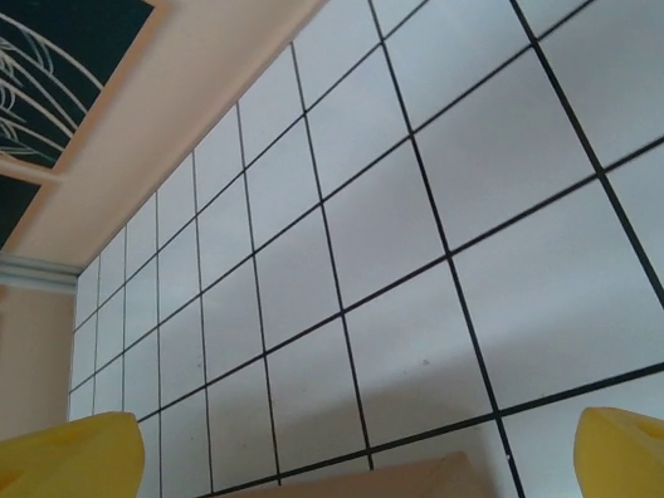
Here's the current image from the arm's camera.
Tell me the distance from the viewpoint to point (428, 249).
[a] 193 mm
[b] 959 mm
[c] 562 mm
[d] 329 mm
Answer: d
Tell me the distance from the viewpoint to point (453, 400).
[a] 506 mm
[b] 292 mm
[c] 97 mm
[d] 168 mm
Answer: b
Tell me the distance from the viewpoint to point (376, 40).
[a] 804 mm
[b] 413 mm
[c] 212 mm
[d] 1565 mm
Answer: b
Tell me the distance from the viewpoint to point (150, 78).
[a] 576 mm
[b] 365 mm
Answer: a
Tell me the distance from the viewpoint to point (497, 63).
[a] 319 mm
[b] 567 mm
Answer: a
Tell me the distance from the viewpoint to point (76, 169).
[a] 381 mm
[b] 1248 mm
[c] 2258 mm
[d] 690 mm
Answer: d
